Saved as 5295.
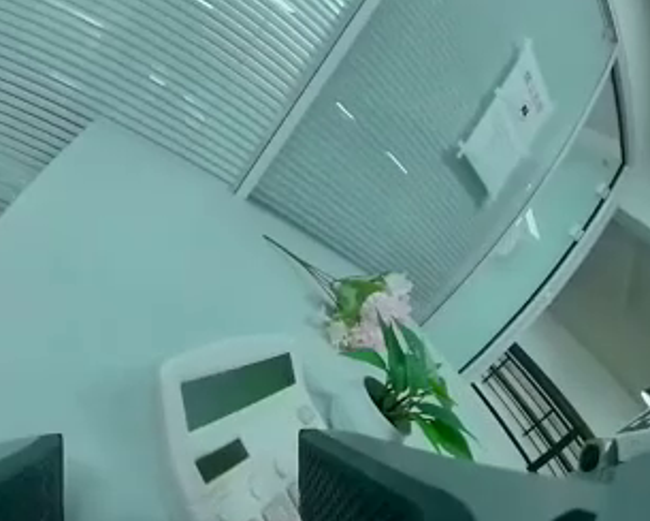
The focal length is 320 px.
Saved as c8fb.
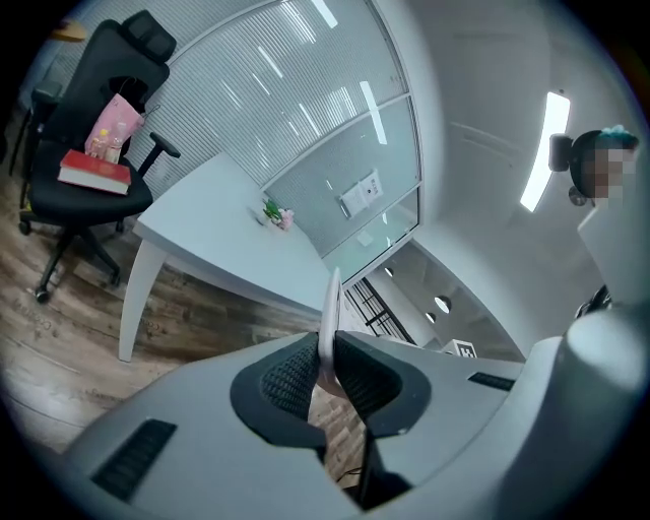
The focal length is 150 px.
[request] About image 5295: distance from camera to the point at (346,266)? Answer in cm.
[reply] 101.2
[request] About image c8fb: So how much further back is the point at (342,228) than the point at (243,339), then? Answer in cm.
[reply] 79.0
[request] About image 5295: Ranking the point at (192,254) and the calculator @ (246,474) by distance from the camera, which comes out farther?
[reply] point at (192,254)
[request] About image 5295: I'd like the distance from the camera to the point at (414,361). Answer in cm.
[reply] 23.8
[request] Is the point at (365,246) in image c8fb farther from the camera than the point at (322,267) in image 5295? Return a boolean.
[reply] True
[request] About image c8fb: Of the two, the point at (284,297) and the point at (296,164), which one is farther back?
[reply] point at (296,164)
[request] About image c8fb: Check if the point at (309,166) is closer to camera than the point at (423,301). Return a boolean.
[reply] True
